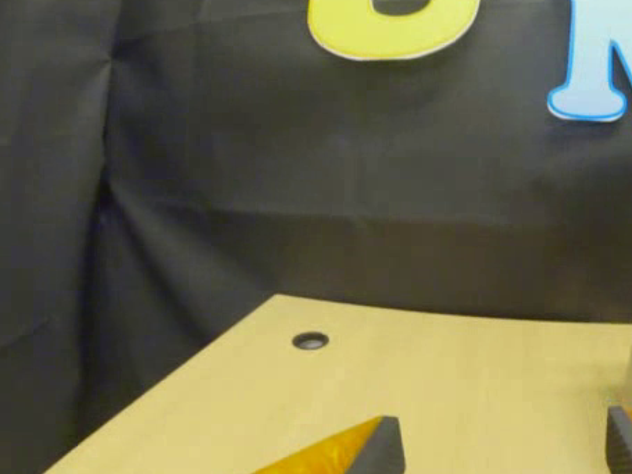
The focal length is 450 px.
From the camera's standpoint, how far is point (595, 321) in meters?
0.670

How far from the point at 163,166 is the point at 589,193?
0.891 meters

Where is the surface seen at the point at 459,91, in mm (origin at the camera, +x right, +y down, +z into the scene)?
(220, -274, 666)

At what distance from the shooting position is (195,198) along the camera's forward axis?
0.967 meters

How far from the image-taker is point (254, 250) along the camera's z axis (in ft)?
3.064

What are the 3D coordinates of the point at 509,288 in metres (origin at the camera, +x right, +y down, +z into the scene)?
(0.335, 0.106, 0.722)

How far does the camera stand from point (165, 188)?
99.9cm

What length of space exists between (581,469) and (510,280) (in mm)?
434

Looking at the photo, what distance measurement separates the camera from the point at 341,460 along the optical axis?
121 millimetres

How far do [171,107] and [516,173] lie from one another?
2.458 feet

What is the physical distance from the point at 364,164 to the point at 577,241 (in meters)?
0.401

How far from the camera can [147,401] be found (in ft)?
1.798

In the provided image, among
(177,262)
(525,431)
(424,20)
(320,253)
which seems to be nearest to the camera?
(525,431)

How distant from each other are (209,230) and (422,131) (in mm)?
524

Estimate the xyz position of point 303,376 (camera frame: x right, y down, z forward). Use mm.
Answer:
(-29, 218, 606)

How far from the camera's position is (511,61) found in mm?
614

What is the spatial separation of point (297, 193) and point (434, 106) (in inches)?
12.34

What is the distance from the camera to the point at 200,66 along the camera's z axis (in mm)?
879

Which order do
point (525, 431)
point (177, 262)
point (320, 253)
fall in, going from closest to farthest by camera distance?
point (525, 431) → point (320, 253) → point (177, 262)

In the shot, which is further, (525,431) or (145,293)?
(145,293)

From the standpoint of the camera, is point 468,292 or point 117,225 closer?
point 468,292

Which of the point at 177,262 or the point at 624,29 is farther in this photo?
the point at 177,262

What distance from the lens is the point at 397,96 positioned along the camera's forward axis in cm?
71.4
